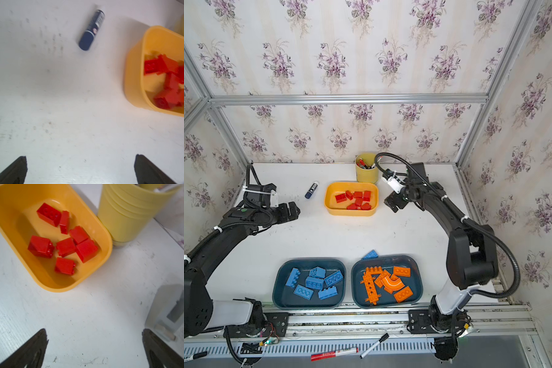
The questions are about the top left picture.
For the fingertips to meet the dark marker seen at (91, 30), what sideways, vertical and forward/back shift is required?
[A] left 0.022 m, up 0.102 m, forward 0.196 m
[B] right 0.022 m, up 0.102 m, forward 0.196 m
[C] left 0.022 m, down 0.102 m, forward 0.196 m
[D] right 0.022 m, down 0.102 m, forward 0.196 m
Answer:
[B] right 0.022 m, up 0.102 m, forward 0.196 m
